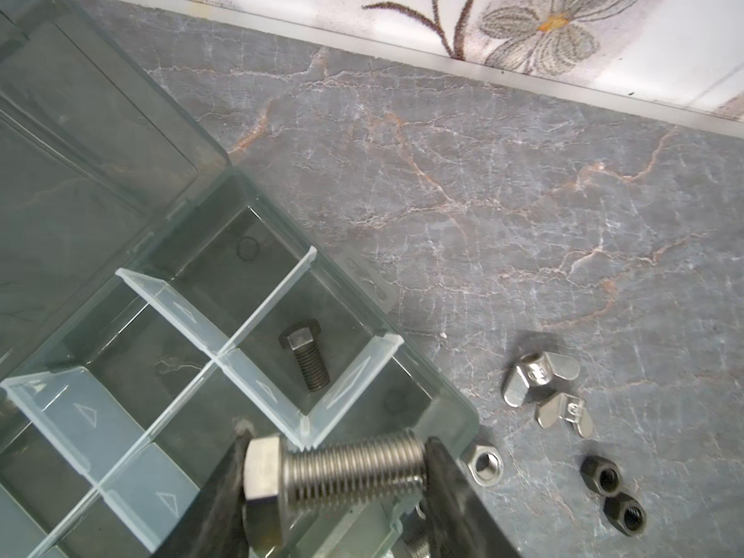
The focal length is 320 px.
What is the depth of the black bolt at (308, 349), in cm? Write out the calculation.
Real size ≈ 4.3 cm
Edge pixels: (293, 324), (329, 382)
Size in pixels = √((329 - 293)² + (382 - 324)²) = 68 px
Depth = focal length · real size / size in pixels = 320 · 4.3 / 68 = 20.2 cm
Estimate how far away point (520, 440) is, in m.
0.227
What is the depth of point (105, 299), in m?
0.167
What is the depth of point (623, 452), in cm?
23.4
